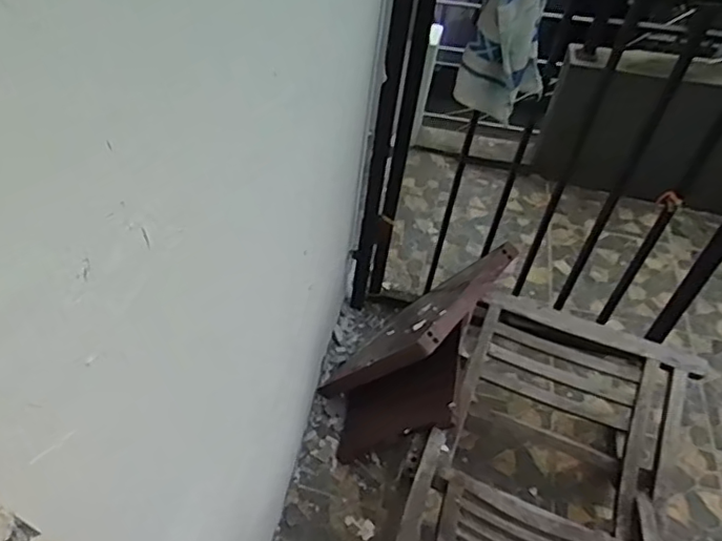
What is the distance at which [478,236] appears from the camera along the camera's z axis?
2.46 metres

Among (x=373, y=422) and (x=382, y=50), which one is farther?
(x=373, y=422)

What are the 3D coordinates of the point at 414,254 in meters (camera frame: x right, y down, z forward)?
(0.182, -0.060, 2.313)

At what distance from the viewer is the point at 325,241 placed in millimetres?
1889

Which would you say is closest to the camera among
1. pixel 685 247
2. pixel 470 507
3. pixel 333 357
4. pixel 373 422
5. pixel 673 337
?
pixel 470 507

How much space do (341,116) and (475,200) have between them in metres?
1.03

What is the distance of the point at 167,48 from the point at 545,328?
50.43 inches

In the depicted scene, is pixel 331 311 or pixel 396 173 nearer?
pixel 396 173

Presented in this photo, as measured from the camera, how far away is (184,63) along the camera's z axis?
1715 millimetres

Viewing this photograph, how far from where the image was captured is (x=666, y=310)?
7.421 ft

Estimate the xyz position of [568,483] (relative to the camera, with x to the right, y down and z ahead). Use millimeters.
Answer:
(531, 558, 1757)

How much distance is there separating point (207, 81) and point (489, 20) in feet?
2.61

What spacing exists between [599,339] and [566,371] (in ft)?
0.40

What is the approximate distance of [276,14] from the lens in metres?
1.59

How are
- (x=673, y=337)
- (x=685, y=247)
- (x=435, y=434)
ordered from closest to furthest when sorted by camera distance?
(x=435, y=434)
(x=673, y=337)
(x=685, y=247)

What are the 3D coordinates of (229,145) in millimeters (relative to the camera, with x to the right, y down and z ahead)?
(-395, -375, 1826)

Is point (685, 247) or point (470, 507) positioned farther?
point (685, 247)

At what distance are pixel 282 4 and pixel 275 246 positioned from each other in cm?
70.9

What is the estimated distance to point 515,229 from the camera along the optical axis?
8.313 feet

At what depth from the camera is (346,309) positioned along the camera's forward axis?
206.2 centimetres

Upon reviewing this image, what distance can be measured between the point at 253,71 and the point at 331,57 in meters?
0.26

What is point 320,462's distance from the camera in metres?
1.69

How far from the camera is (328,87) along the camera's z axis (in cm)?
162.4
